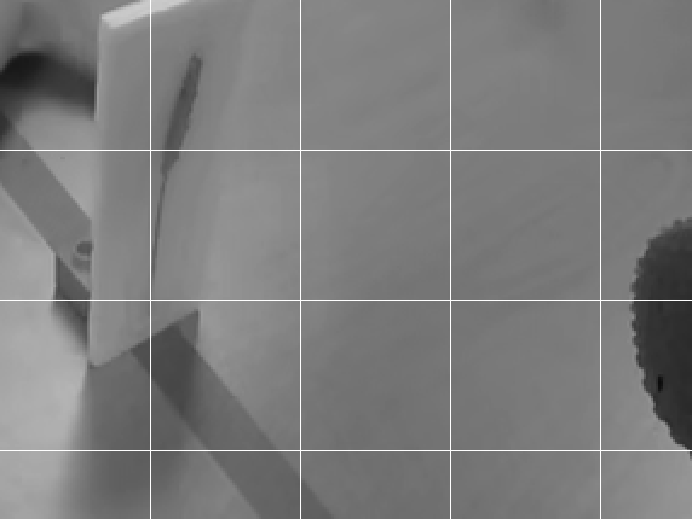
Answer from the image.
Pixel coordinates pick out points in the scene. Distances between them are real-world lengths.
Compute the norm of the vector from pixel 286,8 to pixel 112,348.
20.2 cm
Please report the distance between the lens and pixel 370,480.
32.2 cm
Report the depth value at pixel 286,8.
44.7 cm
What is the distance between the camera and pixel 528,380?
36.1 cm
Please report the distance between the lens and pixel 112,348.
31.7 cm
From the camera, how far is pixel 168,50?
23.4 cm
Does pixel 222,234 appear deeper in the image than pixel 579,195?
no
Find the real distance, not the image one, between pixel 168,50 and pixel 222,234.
13.6 cm
